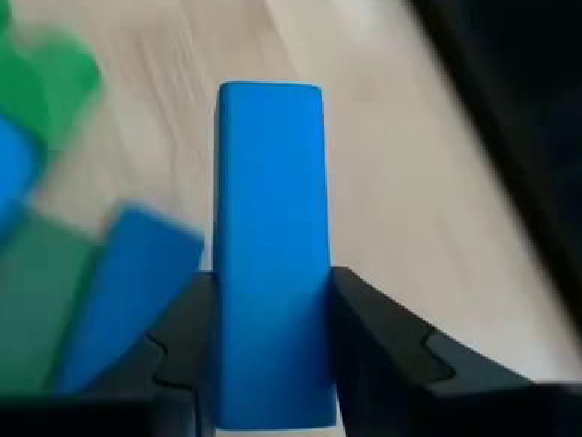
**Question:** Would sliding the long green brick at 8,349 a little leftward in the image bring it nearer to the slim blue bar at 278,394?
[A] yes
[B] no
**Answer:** B

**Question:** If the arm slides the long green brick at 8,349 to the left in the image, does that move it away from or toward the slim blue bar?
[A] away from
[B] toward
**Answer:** A

